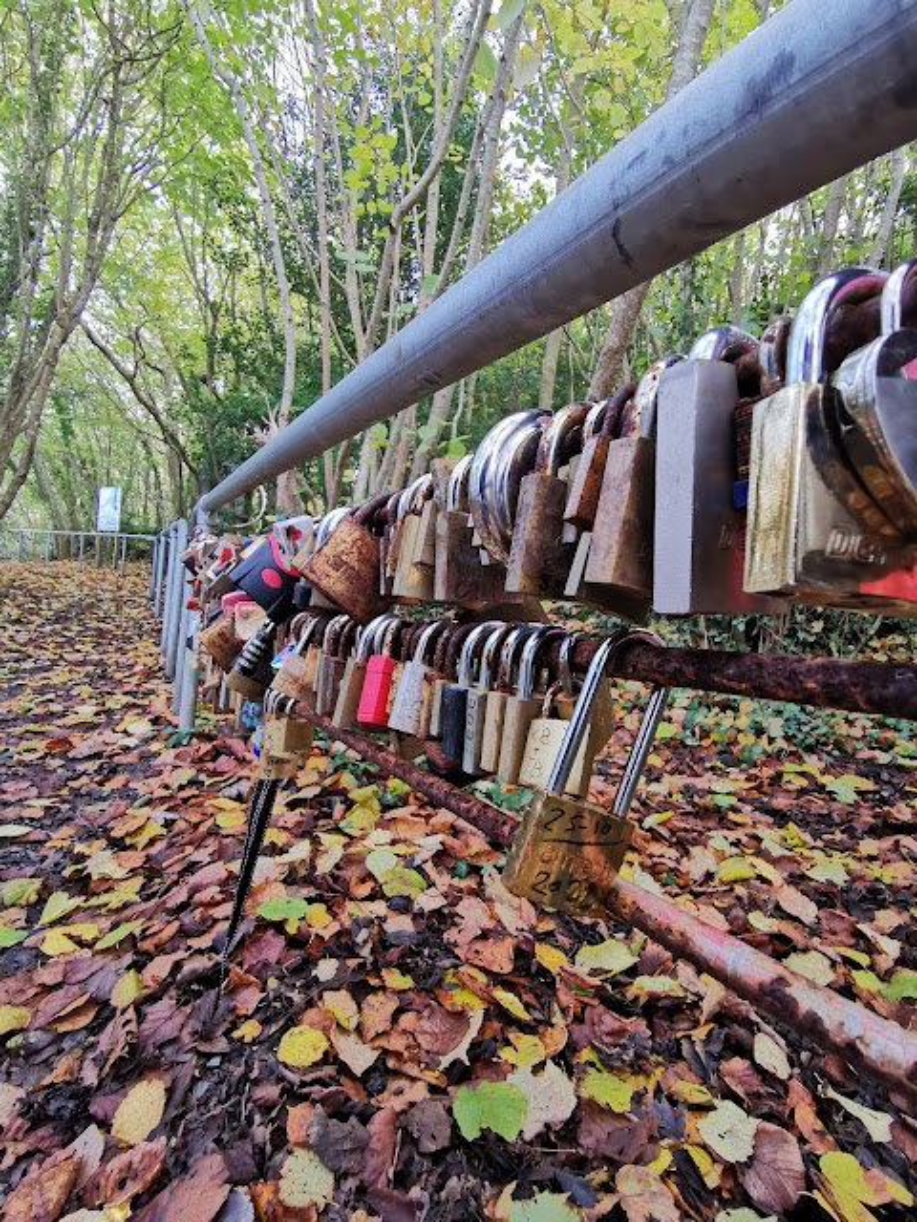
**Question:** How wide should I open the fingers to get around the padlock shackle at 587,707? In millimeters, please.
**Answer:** 28 millimeters.

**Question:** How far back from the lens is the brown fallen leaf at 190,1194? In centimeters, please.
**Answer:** 46.0 centimeters.

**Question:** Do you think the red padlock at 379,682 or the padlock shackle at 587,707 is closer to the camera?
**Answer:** The padlock shackle.

